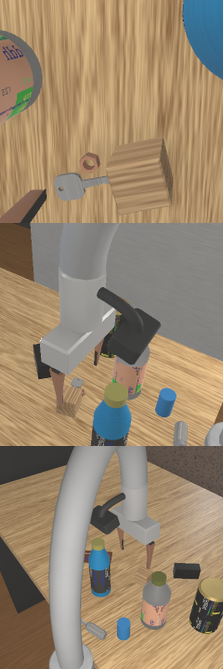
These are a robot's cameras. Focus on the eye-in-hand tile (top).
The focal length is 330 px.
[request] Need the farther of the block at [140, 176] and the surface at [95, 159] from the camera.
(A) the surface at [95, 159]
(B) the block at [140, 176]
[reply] (A) the surface at [95, 159]
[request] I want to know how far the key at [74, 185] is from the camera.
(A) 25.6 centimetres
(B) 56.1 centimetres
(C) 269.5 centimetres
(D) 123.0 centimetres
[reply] (A) 25.6 centimetres
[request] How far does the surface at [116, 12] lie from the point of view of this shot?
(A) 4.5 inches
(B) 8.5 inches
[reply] (B) 8.5 inches
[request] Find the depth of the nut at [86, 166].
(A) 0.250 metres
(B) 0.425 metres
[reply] (A) 0.250 metres
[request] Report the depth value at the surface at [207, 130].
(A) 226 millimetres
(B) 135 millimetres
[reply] (A) 226 millimetres
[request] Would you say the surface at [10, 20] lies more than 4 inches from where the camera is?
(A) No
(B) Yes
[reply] (B) Yes
